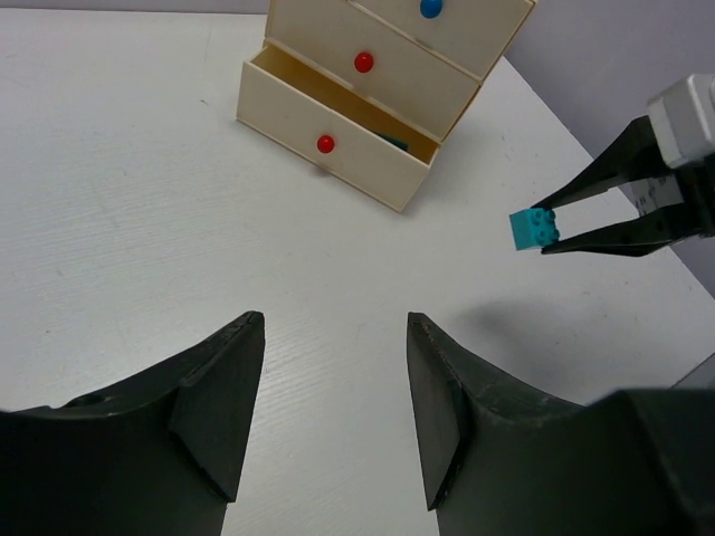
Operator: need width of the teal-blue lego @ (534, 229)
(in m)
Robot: 0.033 metres, roughly.
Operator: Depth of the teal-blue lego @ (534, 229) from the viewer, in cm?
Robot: It's 36.0 centimetres away.
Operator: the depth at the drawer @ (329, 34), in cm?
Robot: 44.2 centimetres.
